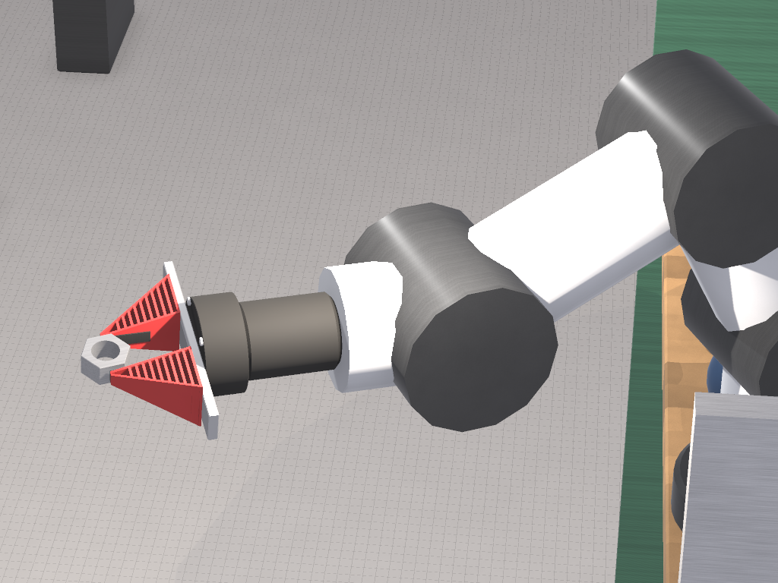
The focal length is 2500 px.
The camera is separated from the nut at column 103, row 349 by 145 centimeters.
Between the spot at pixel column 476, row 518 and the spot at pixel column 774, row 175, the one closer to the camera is the spot at pixel column 774, row 175.
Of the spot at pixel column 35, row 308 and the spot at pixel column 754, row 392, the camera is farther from the spot at pixel column 35, row 308.
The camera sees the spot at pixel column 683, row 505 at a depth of 169 centimeters.
